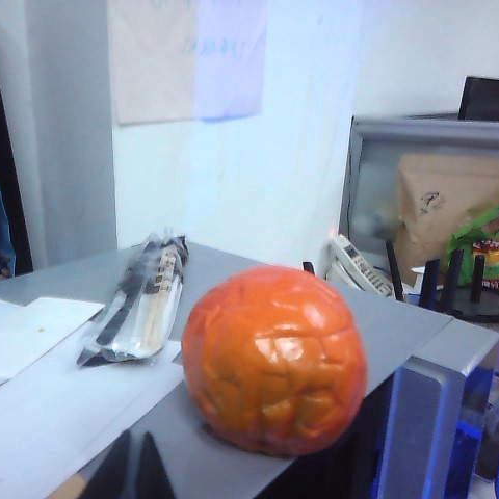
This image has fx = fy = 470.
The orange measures 70 mm across.
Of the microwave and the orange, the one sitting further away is the microwave.
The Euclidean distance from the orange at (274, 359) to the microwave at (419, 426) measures 166 mm.
